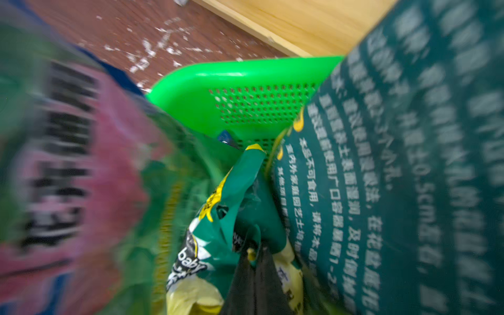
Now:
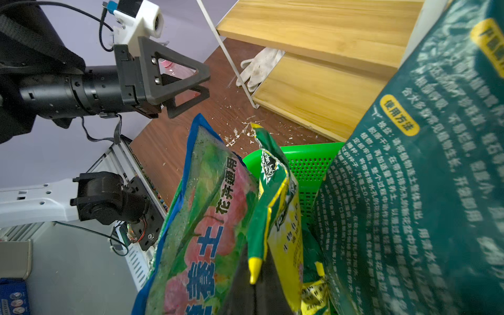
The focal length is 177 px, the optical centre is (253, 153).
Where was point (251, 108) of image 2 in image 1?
[171, 3]
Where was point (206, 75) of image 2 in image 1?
out of view
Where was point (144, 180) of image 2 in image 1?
out of view
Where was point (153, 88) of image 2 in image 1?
out of view
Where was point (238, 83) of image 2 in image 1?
out of view
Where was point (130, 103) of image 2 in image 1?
moved
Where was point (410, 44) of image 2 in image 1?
out of view
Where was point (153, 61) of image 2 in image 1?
out of view
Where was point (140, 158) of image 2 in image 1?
out of view
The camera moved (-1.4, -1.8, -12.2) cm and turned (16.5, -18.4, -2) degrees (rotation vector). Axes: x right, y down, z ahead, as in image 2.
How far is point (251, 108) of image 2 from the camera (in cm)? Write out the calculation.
Same point in image 1: (171, 3)
Lens distortion: small, but non-square pixels can throw off triangulation
Estimated depth ≈ 48.1 cm
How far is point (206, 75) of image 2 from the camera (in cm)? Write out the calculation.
Same point in image 1: out of view, so can't triangulate
Estimated depth ≈ 22.6 cm
